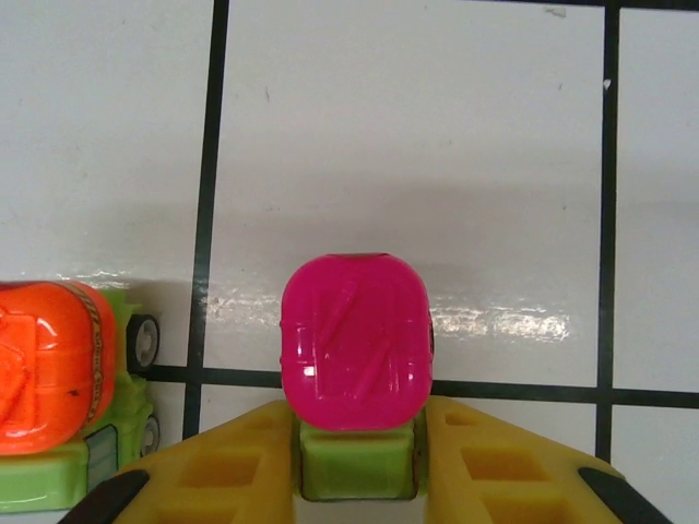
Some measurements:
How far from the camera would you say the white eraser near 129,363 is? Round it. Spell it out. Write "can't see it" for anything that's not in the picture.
can't see it
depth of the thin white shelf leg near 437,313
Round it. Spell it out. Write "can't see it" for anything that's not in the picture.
can't see it
Locate the pink truck with one point. Write "can't see it" for anything that's not in the picture.
354,340
What depth does the camera see the spot at pixel 538,33 at? Round it. Spell it out.
eleven centimetres
Where in the image can you see an orange truck? Write "can't see it" for anything that's not in the picture.
49,366
How distant is the spot at pixel 182,347 from the spot at pixel 340,411? Round it. Spell it out.
five centimetres
